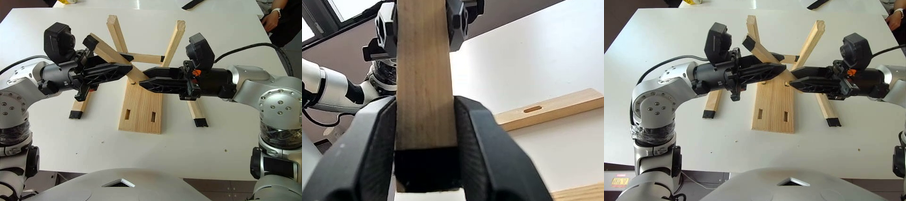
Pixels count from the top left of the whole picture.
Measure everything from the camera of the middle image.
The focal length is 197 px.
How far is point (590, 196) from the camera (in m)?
0.215
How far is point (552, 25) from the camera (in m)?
0.629
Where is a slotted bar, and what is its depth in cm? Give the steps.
Position in the image: (549, 106)
Opposite edges: (549, 99), (554, 119)
Span in the image = √((554 - 549)² + (119 - 99)²) = 21 px
Actual span ≈ 3.9 cm
Distance from the camera = focal length · actual span / span in the image = 197 · 3.9 / 21 = 36.6 cm
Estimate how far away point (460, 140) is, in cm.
8.9
